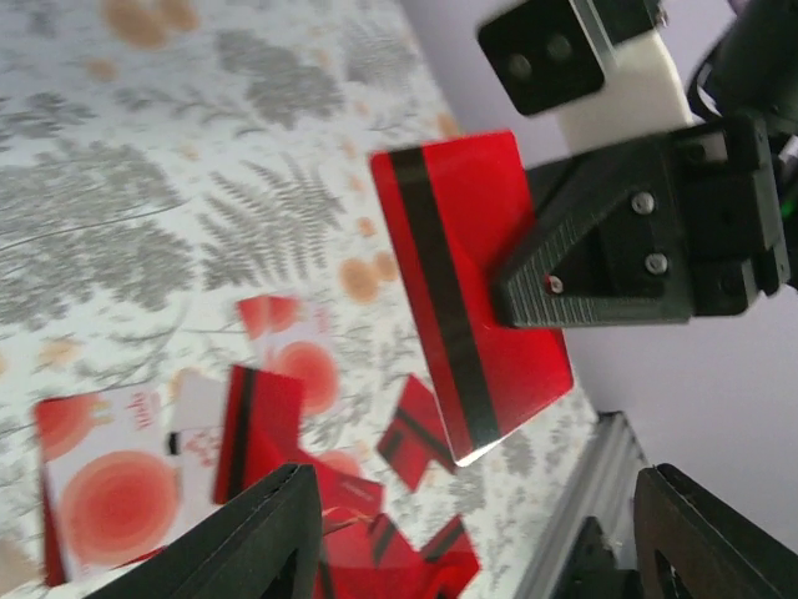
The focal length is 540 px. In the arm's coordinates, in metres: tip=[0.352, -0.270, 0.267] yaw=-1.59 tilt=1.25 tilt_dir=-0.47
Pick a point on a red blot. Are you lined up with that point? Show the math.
Red blot: pixel (303, 362)
Spot straight below the gripper: (5, 587)
Offset right in the image ≈ 0.118 m
Offset up in the image ≈ 0.152 m
Image right, in the arm's axes = (cos(yaw), sin(yaw)) = (cos(-1.59), sin(-1.59)) = (-0.019, -1.000)
Image up, in the arm's axes = (-sin(yaw), cos(yaw)) = (1.000, -0.019)
Move = offset right * image right + offset up * image up = 0.118 * (-0.019, -1.000) + 0.152 * (1.000, -0.019) = (0.150, -0.121) m
Target = tip + move = (0.352, -0.270) + (0.150, -0.121) = (0.502, -0.391) m
Length of the move = sqrt(0.150^2 + (-0.121)^2) = 0.193 m
Lined up (within 0.02 m)? 0.193 >= 0.02, so no
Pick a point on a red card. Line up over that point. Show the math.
Red card: pixel (450, 184)
Spot straight below the gripper: (5, 587)
Offset right in the image ≈ -0.001 m
Offset up in the image ≈ 0.082 m
Image right, in the arm's axes = (cos(yaw), sin(yaw)) = (cos(-1.59), sin(-1.59)) = (-0.019, -1.000)
Image up, in the arm's axes = (-sin(yaw), cos(yaw)) = (1.000, -0.019)
Move = offset right * image right + offset up * image up = -0.001 * (-0.019, -1.000) + 0.082 * (1.000, -0.019) = (0.082, -0.001) m
Target = tip + move = (0.352, -0.270) + (0.082, -0.001) = (0.434, -0.271) m
Length of the move = sqrt(0.082^2 + (-0.001)^2) = 0.082 m
Lined up before the move (within 0.02 m)? 0.082 >= 0.02, so no
